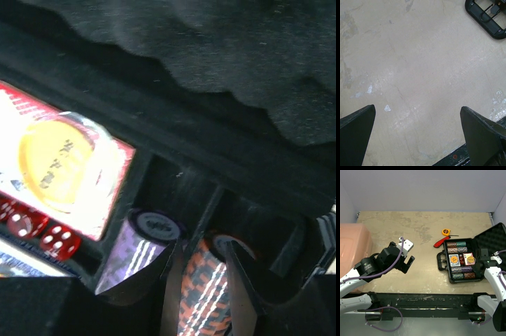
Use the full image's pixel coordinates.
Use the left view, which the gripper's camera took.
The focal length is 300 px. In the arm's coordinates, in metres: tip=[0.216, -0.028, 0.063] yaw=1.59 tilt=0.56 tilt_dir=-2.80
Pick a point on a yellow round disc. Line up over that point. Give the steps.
Yellow round disc: at (55, 164)
Going straight down, the gripper lands at: (216, 220)
Error right in the image: about -0.088 m
Error up in the image: about 0.035 m
Image right, in the arm's axes = (cos(yaw), sin(yaw)) = (cos(1.59), sin(1.59)) = (-0.019, 1.000)
Image up, in the arm's axes = (-sin(yaw), cos(yaw)) = (-1.000, -0.019)
Move = error right * image right + error up * image up = -0.088 * (-0.019, 1.000) + 0.035 * (-1.000, -0.019) = (-0.033, -0.089) m
Target = tip + move = (0.216, -0.028) + (-0.033, -0.089) = (0.183, -0.117) m
Length of the move = sqrt((-0.033)^2 + (-0.089)^2) = 0.095 m
Lined up to begin with (within 0.02 m)? 0.095 >= 0.02, so no
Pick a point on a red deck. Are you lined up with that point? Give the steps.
Red deck: at (1, 137)
Going straight down, the gripper lands at: (216, 220)
Error right in the image: about -0.128 m
Error up in the image: about 0.049 m
Image right, in the arm's axes = (cos(yaw), sin(yaw)) = (cos(1.59), sin(1.59)) = (-0.019, 1.000)
Image up, in the arm's axes = (-sin(yaw), cos(yaw)) = (-1.000, -0.019)
Move = error right * image right + error up * image up = -0.128 * (-0.019, 1.000) + 0.049 * (-1.000, -0.019) = (-0.047, -0.129) m
Target = tip + move = (0.216, -0.028) + (-0.047, -0.129) = (0.169, -0.157) m
Length of the move = sqrt((-0.047)^2 + (-0.129)^2) = 0.137 m
Lined up (within 0.02 m)? 0.137 >= 0.02, so no
